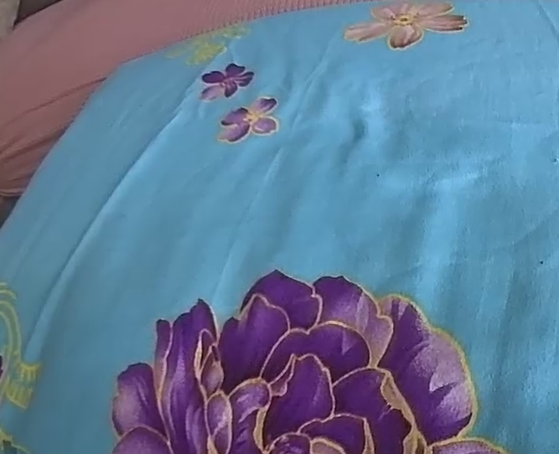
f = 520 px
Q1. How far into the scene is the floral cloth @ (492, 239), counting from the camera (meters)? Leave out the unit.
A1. 0.209

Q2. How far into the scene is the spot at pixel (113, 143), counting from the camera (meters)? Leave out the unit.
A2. 0.373

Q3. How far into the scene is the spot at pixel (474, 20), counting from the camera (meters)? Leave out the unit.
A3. 0.342

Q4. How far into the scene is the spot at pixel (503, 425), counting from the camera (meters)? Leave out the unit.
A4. 0.154

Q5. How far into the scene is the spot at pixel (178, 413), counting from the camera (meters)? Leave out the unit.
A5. 0.202

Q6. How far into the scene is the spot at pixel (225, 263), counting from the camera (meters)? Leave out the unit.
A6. 0.250

